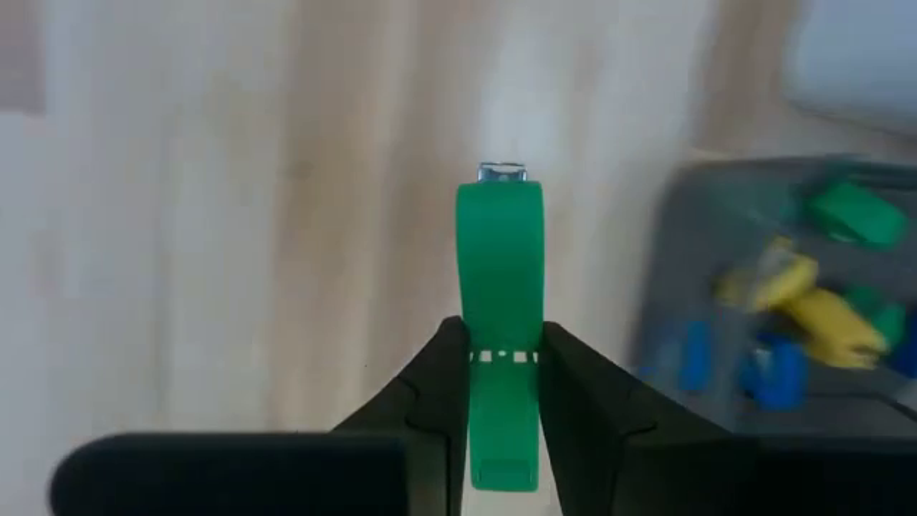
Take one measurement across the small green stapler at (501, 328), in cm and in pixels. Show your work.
Actual span ~ 1.4 cm
Endpoints: (467, 328), (540, 328)
Span in the image = 540 - 467 = 73 px
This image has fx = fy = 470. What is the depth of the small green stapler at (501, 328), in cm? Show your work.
Depth = focal length * actual span / span in the image = 470 * 1.4 / 73 = 9.0 cm
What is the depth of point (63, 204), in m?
0.189
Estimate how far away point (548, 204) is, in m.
0.213
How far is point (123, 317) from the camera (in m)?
0.203
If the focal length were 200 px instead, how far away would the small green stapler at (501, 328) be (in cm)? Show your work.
Depth = focal length * actual span / span in the image = 200 * 1.4 / 73 = 3.8 cm
